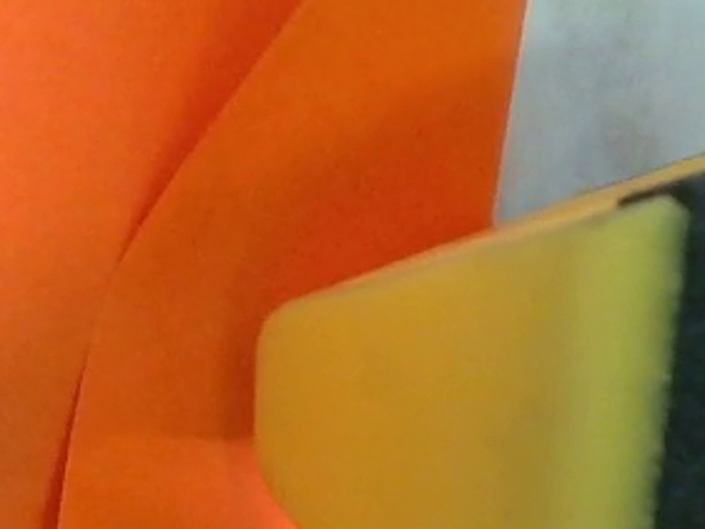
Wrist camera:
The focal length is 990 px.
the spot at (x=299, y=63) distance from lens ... 8.8 cm
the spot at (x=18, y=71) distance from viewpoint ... 7.4 cm
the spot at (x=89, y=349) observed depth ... 7.6 cm
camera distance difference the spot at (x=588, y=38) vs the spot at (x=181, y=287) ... 4.0 cm
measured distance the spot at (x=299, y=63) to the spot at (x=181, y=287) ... 2.3 cm
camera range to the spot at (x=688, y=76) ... 13.5 cm
